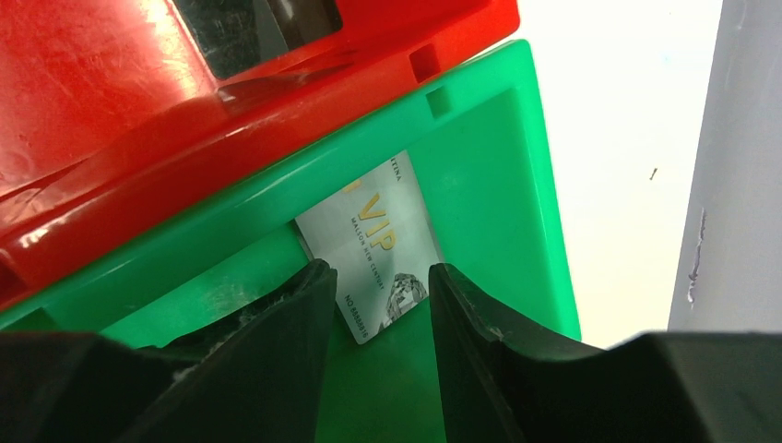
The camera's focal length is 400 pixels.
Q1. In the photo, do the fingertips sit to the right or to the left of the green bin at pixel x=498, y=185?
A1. left

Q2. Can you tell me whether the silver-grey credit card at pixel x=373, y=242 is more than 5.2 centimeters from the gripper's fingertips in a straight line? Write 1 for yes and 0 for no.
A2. 0

